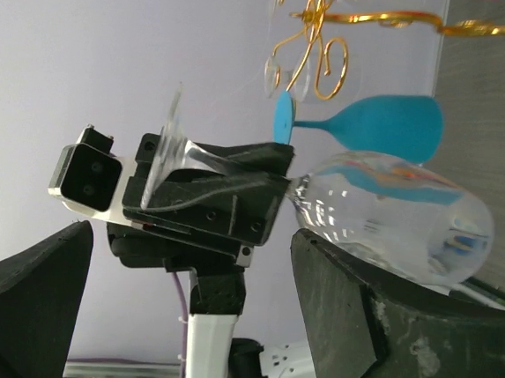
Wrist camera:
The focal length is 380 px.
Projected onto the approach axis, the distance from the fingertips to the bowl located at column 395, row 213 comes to 3.4 centimeters.
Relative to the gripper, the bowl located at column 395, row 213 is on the right.
